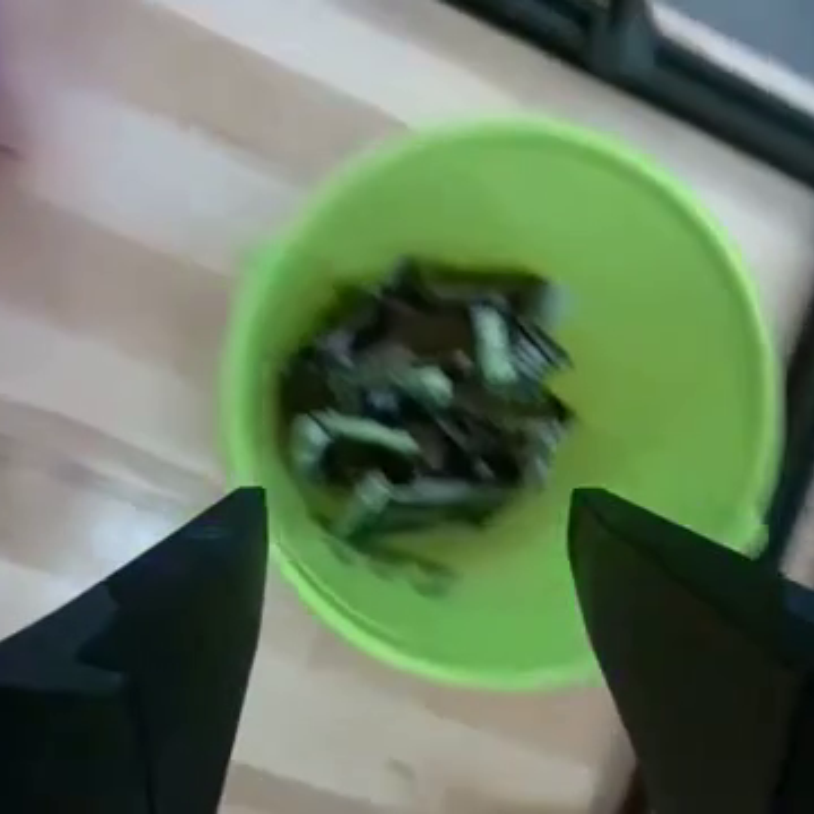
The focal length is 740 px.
| the green bucket at column 711, row 408 camera distance | 21.7 cm |
| the green bucket at column 711, row 408 horizontal side vs hand | right |
